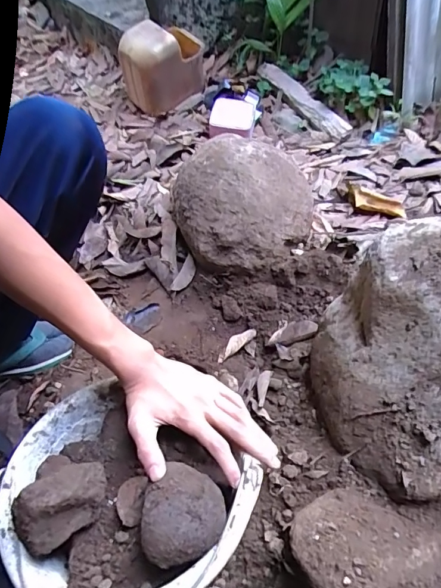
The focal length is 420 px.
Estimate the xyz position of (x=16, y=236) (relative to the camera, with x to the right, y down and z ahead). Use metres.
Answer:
(-0.189, -0.054, 0.387)

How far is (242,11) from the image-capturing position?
4.082ft

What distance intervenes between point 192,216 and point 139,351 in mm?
344

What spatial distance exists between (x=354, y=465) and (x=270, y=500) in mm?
116

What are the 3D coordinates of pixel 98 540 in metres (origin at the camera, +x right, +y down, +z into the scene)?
(-0.117, 0.236, 0.398)

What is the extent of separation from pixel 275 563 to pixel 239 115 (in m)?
0.940

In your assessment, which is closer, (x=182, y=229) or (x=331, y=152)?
(x=182, y=229)

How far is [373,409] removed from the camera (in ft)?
1.524

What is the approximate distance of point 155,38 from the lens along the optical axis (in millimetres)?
1038

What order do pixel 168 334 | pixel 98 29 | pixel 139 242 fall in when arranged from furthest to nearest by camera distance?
pixel 98 29 → pixel 139 242 → pixel 168 334

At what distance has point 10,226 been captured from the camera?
0.387m

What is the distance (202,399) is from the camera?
1.449ft

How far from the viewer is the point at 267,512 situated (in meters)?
0.510

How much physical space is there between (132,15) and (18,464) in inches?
55.21

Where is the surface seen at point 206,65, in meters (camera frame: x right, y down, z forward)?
(-0.043, -0.707, 1.290)

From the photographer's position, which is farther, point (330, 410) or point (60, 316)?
point (330, 410)

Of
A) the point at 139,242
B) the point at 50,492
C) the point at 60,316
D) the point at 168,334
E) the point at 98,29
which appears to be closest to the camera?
the point at 50,492

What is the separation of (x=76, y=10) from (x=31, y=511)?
5.450 feet

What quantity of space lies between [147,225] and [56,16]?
1269mm

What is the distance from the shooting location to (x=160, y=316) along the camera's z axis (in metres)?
0.734

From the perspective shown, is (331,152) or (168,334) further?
(331,152)

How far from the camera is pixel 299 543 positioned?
400mm

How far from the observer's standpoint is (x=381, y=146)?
1019 mm
